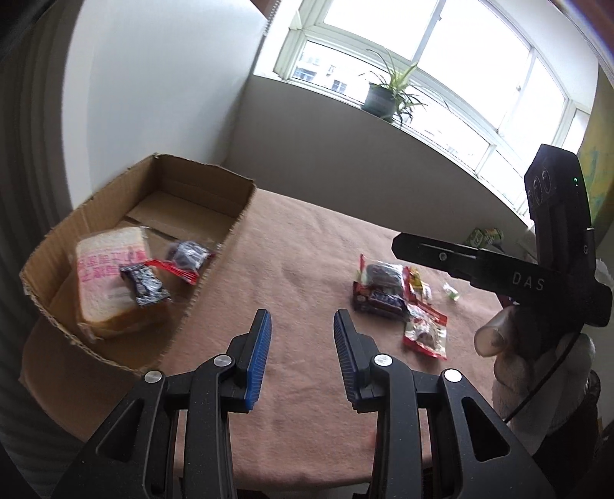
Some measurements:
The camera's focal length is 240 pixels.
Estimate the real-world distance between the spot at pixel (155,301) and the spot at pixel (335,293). 205 millimetres or so.
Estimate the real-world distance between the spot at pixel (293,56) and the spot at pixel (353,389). 1544 millimetres or so.
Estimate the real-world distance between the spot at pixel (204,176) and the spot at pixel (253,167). 535 millimetres or so.
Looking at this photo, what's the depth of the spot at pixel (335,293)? The camera is 289 millimetres from the spot at pixel (335,293).
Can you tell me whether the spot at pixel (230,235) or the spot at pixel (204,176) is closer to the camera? That would be the spot at pixel (230,235).
